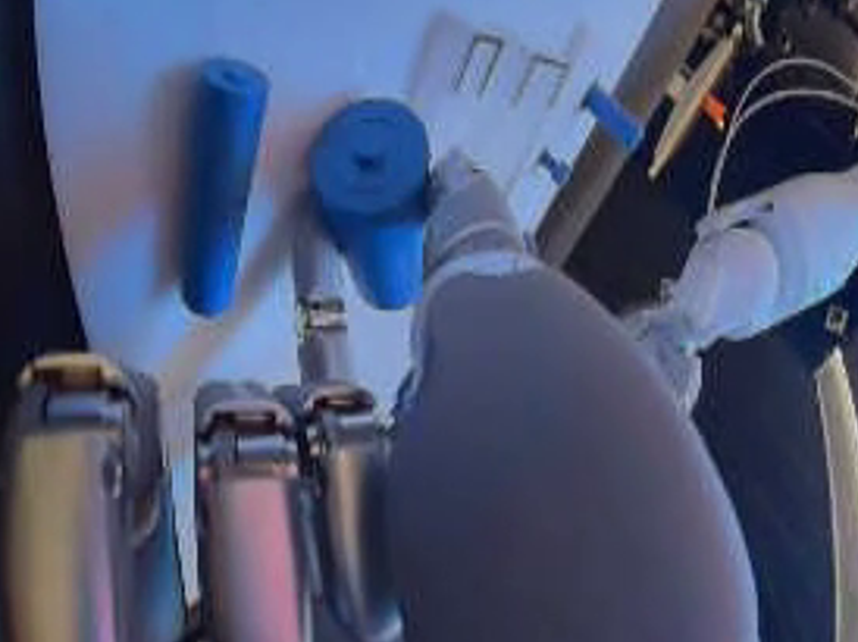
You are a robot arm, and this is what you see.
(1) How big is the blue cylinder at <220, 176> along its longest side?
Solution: Roughly 5.1 centimeters.
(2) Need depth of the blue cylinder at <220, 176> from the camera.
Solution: I'd say 8.1 centimeters.
